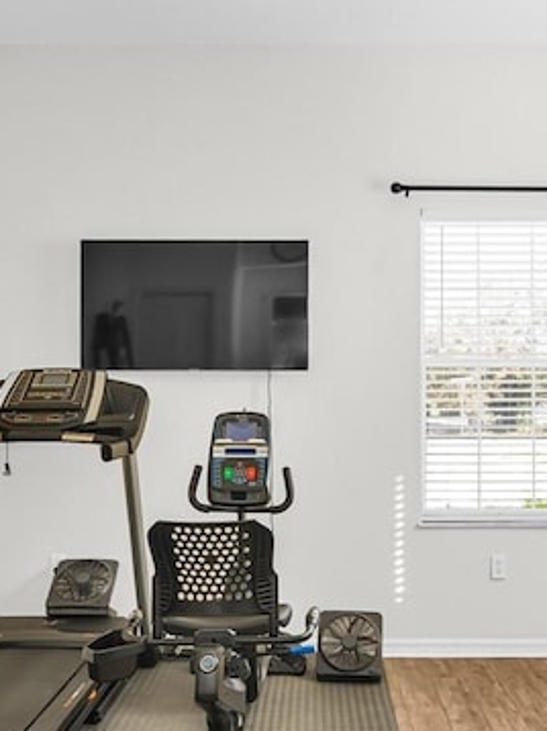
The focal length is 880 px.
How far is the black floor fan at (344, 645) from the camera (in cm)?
365.8
